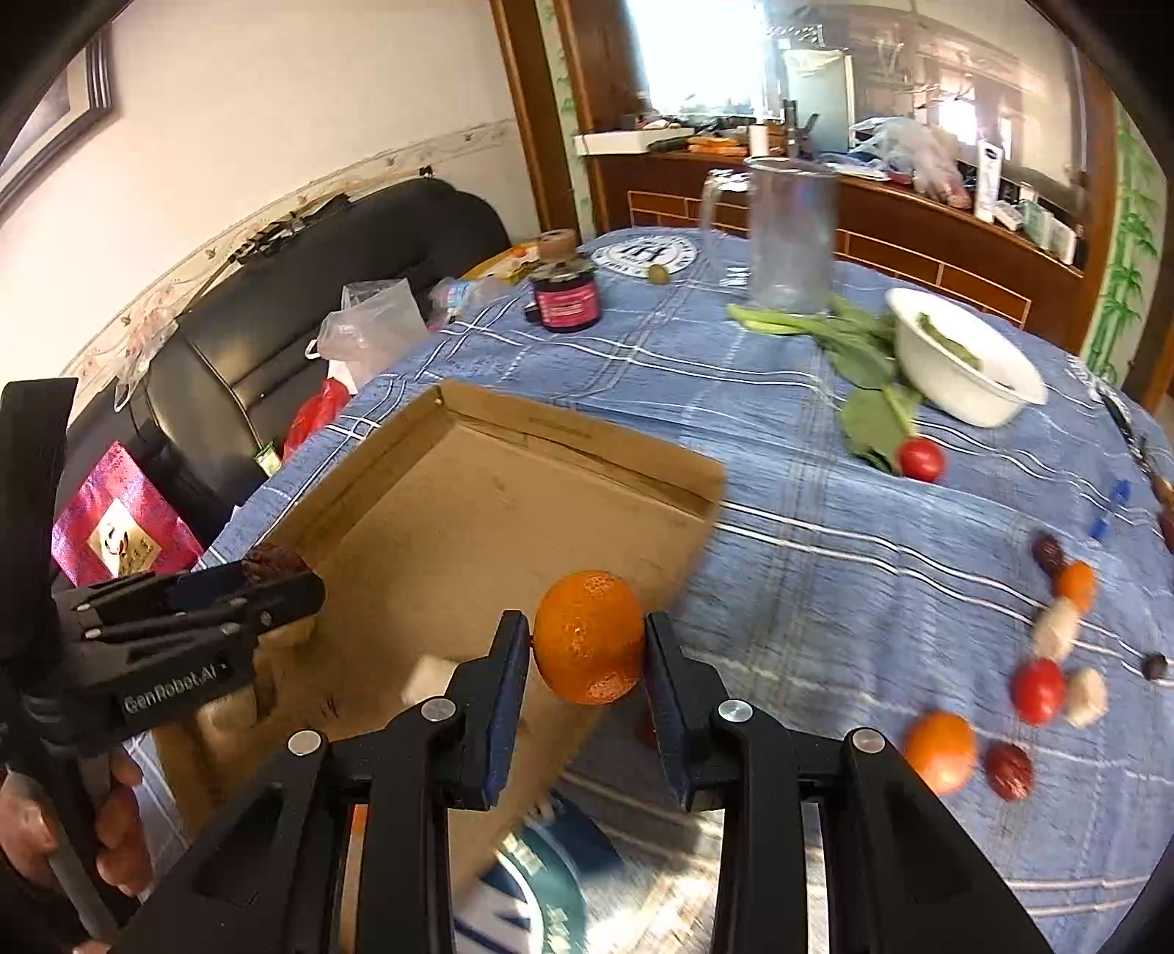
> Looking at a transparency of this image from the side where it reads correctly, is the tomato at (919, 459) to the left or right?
Right.
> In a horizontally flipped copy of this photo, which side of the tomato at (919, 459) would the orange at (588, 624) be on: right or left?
Right.
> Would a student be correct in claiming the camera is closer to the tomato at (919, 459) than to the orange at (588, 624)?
No.
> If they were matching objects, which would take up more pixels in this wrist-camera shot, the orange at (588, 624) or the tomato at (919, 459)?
The orange.
